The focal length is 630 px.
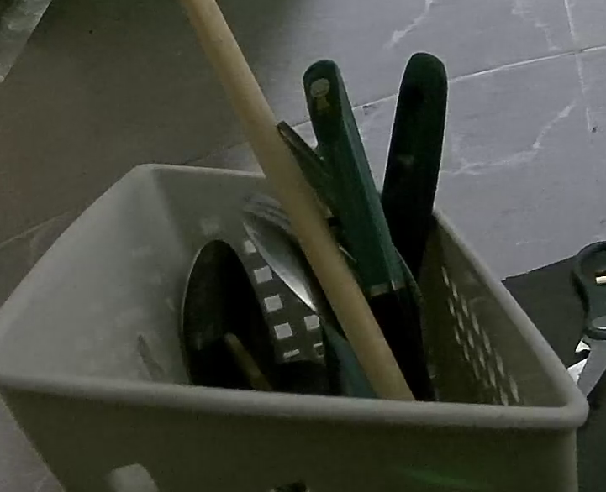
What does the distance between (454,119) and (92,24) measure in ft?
0.721

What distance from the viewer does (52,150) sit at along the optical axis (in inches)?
13.56

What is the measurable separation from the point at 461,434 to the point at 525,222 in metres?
0.343

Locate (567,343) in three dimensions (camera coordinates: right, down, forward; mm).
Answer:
(141, 50, 311)

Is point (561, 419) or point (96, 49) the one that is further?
point (96, 49)

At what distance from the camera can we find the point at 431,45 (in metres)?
0.355

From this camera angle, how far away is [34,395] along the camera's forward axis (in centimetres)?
7.6

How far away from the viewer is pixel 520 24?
1.170ft

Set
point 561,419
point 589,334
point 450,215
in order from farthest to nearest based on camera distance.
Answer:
point 450,215, point 589,334, point 561,419

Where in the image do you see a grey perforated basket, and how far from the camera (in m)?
(288, 437), 0.080 m

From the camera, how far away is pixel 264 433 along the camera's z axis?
0.080 metres

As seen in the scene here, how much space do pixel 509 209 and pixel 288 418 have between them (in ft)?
1.128

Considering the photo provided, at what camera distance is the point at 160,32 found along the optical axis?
1.094ft

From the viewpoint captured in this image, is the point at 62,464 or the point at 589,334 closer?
the point at 62,464

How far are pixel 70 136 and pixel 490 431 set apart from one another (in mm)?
323

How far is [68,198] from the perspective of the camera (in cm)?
35.4

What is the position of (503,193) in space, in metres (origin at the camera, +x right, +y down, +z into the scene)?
(0.127, -0.036, 0.388)

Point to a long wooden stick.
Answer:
(255, 127)

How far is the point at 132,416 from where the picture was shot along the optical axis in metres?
0.077
